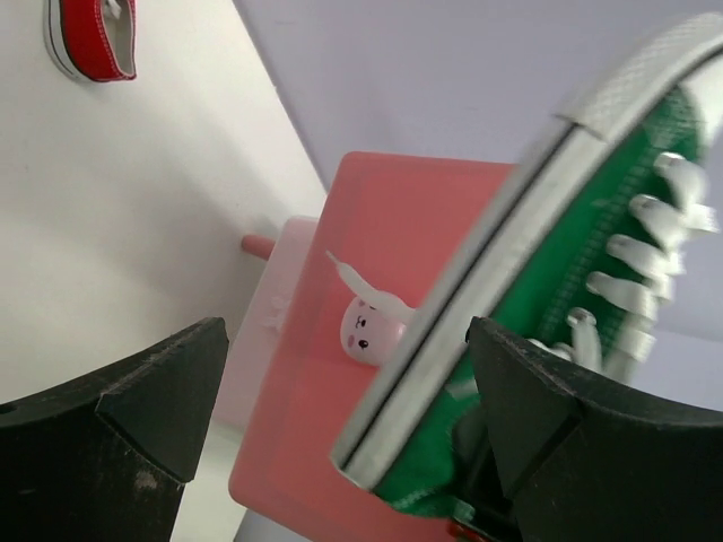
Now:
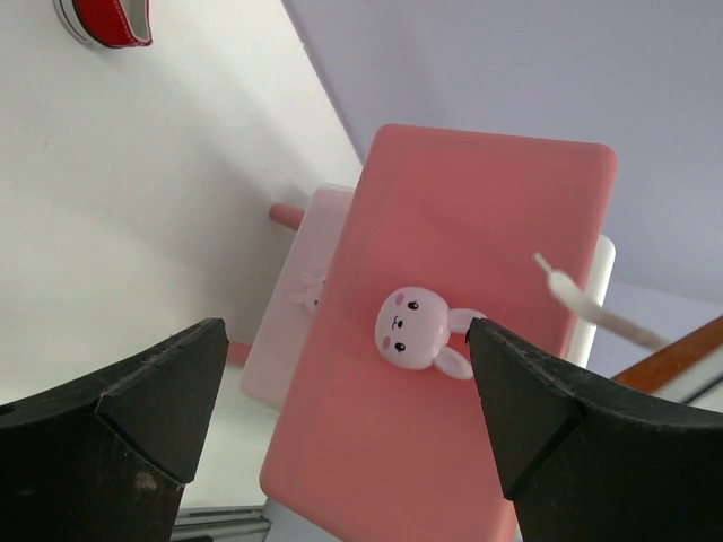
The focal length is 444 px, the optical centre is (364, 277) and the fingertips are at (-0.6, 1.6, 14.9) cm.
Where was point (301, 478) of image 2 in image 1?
[270, 480]
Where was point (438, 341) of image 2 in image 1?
[399, 337]
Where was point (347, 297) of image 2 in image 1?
[314, 305]
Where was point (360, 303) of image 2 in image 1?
[327, 310]
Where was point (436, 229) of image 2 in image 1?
[395, 242]
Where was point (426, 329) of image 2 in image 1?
[387, 326]
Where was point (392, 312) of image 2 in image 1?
[356, 313]
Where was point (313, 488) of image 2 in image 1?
[282, 489]
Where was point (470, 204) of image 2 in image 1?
[425, 219]
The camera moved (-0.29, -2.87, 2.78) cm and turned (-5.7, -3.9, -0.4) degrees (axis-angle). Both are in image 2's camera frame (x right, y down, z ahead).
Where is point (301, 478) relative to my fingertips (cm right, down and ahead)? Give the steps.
Match in image 1: (270, 480)
Lens distortion: small
With the camera's turn undone = (270, 480) rotated by (5.7, 3.9, 0.4) degrees = (303, 426)
Disparity in y = 426 − 478 = -52 px
Pixels from centre = 426 − 277 = 149 px
Depth = (focal length × move down − pixels from centre × move ahead) / disparity = (444 × (-2.87) − 149 × 2.78) / (-52) = (-1274.28 − 414.22) / (-52) = -1688.5 / (-52) = 32.5 cm
Right of the camera = (x − centre x) × depth / focal length = (301 − 364) × 32.5 / 444 = -4.6 cm
Down from the camera = (y − centre y) × depth / focal length = (478 − 277) × 32.5 / 444 = 14.7 cm
From the fingertips = (right, down, depth) − fingertips = (-4.6, 14.7, 32.5) − (-0.6, 1.6, 14.9) = (-4.0, 13.1, 17.6) cm
Is that point where the fingertips would close? no
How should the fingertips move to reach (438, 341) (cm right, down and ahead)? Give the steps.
Match in image 1: (399, 337)
Lens distortion: small
With the camera's turn undone = (399, 337) rotated by (5.7, 3.9, 0.4) degrees = (429, 293)
Disparity in y = 293 − 341 = -48 px
Pixels from centre = 293 − 277 = 16 px
Depth = (focal length × move down − pixels from centre × move ahead) / disparity = (444 × (-2.87) − 16 × 2.78) / (-48) = (-1274.28 − 44.48) / (-48) = -1318.76 / (-48) = 27.5 cm
Right of the camera = (x − centre x) × depth / focal length = (438 − 364) × 27.5 / 444 = 4.6 cm
Down from the camera = (y − centre y) × depth / focal length = (341 − 277) × 27.5 / 444 = 4.0 cm
From the fingertips = (right, down, depth) − fingertips = (4.6, 4.0, 27.5) − (-0.6, 1.6, 14.9) = (5.2, 2.4, 12.6) cm
Is that point where the fingertips would close? no
